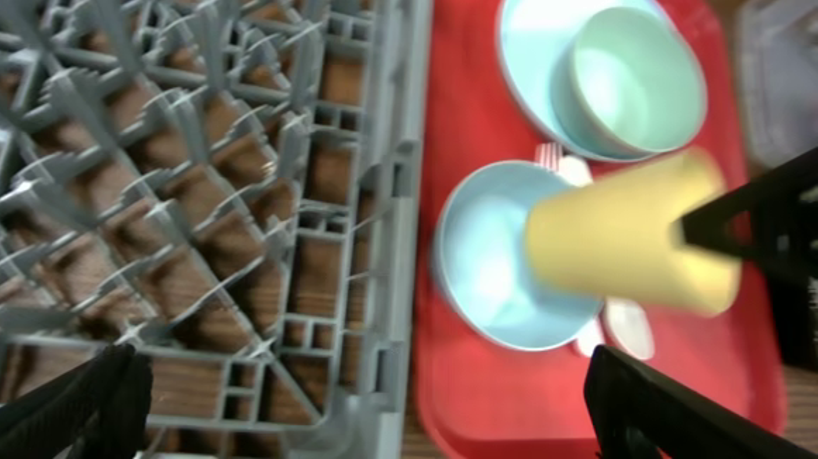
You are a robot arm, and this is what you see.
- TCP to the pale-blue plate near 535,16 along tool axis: 14 inches
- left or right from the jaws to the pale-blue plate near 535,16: right
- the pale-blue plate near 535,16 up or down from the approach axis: up
